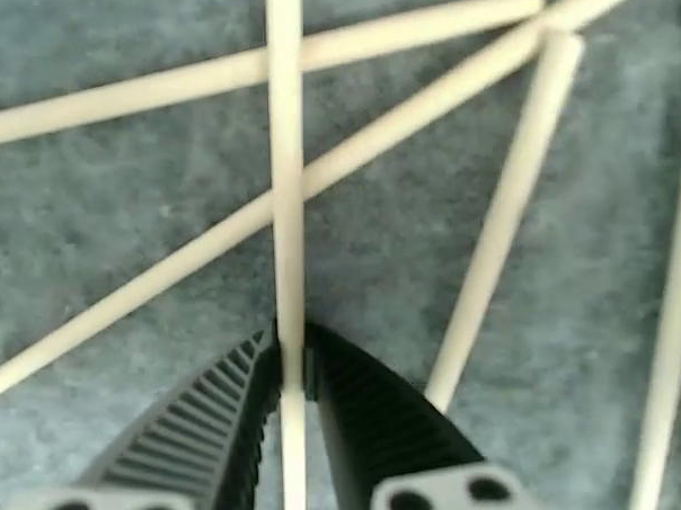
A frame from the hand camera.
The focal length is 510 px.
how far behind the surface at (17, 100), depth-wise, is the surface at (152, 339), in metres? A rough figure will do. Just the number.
0.03
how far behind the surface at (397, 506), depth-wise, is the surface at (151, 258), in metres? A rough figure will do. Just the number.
0.06
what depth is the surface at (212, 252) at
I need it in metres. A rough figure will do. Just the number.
0.13
